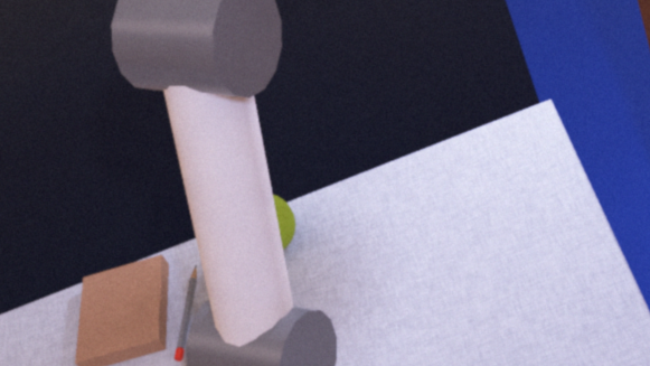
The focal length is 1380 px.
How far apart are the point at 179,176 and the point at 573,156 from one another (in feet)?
2.367

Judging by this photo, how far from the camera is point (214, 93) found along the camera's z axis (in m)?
1.124

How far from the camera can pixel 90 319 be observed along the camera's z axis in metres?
1.640

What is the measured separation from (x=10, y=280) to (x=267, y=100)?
0.516 m

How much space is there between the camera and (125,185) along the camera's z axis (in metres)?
2.087

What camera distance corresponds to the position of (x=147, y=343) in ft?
5.191

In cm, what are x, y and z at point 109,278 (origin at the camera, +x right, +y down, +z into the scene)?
(-26.2, 11.5, 167.8)

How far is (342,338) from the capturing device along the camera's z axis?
1.511 metres

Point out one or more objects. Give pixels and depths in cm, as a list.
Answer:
- pencil [186,317]: 160.4 cm
- box [123,313]: 162.7 cm

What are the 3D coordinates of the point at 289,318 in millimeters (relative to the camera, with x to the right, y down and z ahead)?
(-32, 121, 1231)

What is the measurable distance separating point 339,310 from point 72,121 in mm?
633

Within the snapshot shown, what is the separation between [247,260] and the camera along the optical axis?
3.930 feet

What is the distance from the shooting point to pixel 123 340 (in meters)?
1.596

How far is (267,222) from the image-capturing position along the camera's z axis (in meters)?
1.199
